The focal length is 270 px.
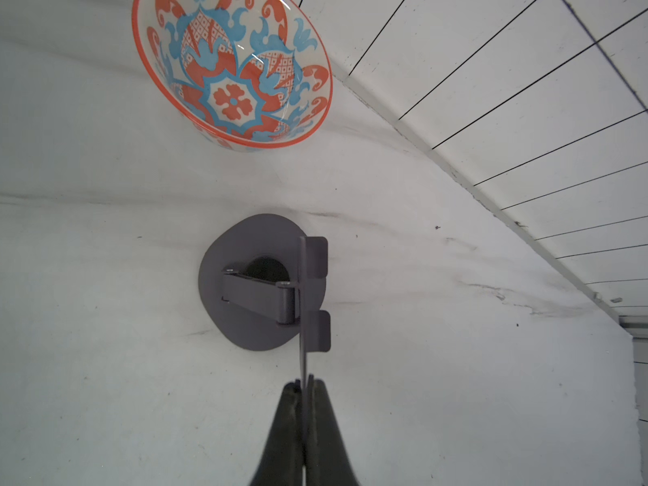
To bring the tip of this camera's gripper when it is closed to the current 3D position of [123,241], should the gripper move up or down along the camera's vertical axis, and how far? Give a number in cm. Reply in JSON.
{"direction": "up", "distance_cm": 5.1}

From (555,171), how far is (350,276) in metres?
0.27

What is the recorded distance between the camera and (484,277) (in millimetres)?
320

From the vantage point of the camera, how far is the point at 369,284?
240mm

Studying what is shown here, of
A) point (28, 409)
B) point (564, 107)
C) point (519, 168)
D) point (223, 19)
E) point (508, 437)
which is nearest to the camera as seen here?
point (28, 409)

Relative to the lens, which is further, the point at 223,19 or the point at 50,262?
the point at 223,19

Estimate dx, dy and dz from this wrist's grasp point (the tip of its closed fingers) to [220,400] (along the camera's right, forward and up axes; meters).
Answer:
(-0.058, 0.070, -0.041)

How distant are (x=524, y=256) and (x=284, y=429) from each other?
399 millimetres

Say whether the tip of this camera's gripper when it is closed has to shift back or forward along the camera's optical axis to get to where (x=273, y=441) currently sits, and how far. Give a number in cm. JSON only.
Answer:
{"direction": "back", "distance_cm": 2.8}

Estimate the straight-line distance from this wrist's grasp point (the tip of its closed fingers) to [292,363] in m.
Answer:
0.10

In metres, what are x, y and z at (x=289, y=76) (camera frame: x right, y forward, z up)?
(-0.027, 0.207, 0.118)

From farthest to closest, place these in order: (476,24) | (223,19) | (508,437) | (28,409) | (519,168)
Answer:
(519,168)
(508,437)
(476,24)
(223,19)
(28,409)

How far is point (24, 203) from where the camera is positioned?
0.13 metres

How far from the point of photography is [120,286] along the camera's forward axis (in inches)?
5.89

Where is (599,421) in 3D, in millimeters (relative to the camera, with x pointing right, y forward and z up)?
(348, 377, -212)

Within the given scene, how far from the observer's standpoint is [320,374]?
20.2 centimetres

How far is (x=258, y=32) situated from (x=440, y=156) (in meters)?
0.23

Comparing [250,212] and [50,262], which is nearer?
[50,262]

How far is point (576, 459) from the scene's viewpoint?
1.105ft

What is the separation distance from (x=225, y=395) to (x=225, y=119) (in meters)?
0.18

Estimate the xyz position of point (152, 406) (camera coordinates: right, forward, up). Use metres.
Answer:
(-0.098, 0.147, -0.087)

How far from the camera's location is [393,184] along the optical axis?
278 millimetres

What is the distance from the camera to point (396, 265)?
259 mm

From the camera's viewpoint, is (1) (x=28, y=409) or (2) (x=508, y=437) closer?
(1) (x=28, y=409)

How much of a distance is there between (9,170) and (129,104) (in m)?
0.07

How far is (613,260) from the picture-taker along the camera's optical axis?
0.39m

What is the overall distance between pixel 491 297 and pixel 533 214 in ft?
0.44
